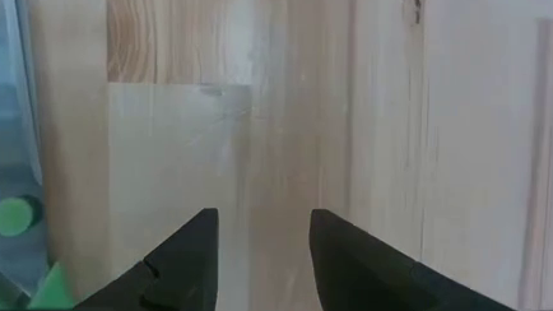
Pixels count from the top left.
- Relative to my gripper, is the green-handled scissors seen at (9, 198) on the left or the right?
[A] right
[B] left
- [B]
